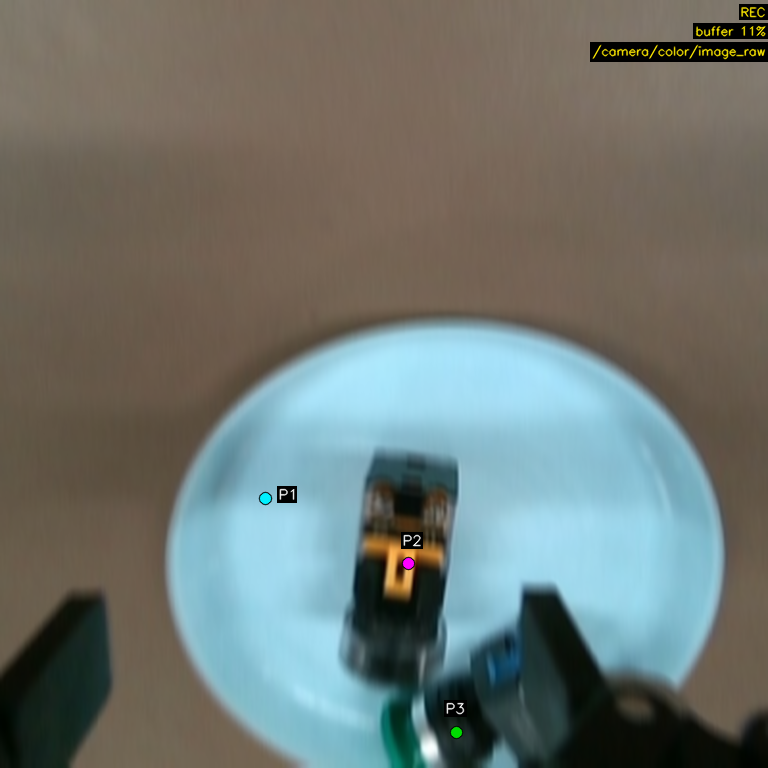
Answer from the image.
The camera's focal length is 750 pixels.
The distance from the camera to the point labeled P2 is 22.9 cm.
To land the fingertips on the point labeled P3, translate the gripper 4.2 cm to the right, 8.9 cm down and 9.1 cm forward.
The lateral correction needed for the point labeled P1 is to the left.
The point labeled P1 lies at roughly 26.7 cm from the camera.
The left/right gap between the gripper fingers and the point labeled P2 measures 2.3 cm to the right.
